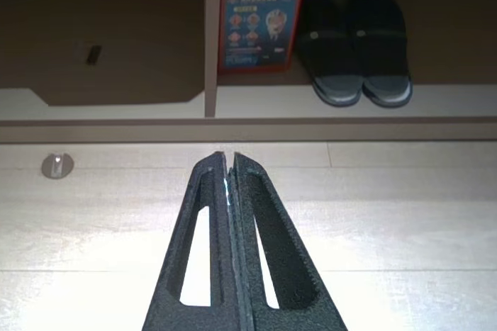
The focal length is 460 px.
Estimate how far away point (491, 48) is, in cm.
87.1
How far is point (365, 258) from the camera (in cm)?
75.3
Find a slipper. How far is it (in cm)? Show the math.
Location: (325, 54)
Edges: (299, 57), (349, 40)
Apparent span = √((349 - 299)² + (57 - 40)²) = 53 px
Actual span ≈ 9.6 cm
Depth = focal length × actual span / apparent span = 460 × 9.6 / 53 = 83.3 cm
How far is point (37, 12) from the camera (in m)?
0.942
